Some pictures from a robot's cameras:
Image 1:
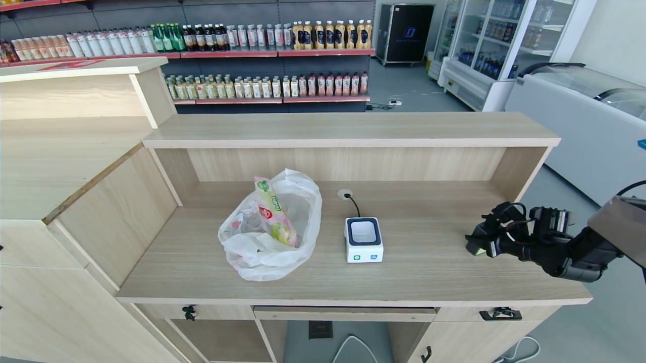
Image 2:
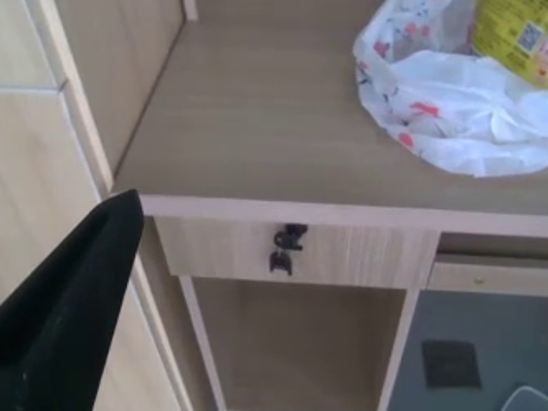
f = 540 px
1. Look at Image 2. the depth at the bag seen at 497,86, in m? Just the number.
0.480
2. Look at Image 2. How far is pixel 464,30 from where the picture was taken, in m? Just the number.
0.605
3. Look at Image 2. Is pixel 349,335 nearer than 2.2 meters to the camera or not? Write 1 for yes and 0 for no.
1
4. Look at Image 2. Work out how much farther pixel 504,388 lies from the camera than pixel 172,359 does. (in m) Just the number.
0.296
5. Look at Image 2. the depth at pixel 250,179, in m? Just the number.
0.512
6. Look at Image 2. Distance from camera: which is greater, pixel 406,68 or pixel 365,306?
pixel 365,306
